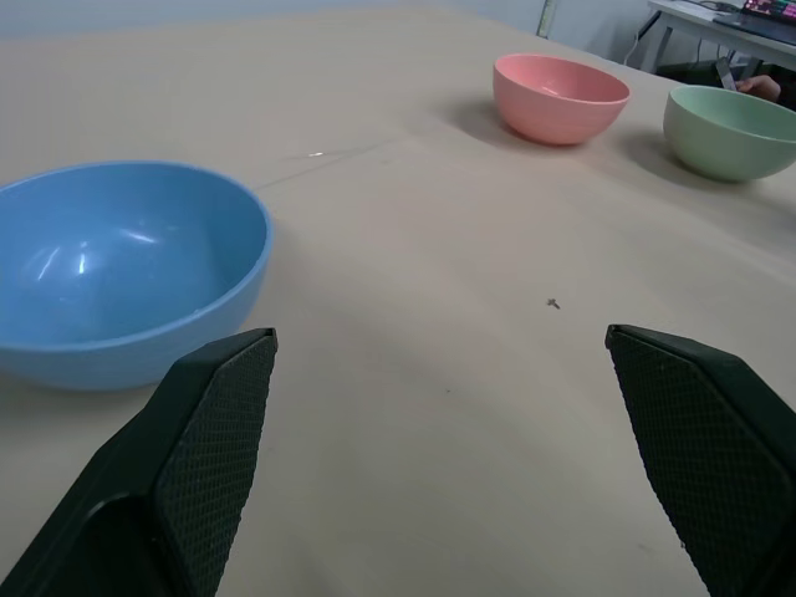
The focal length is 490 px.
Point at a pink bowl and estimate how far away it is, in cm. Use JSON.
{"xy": [562, 111], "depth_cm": 40.6}
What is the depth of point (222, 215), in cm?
24.0
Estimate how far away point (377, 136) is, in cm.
42.2
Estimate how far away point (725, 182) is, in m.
0.438
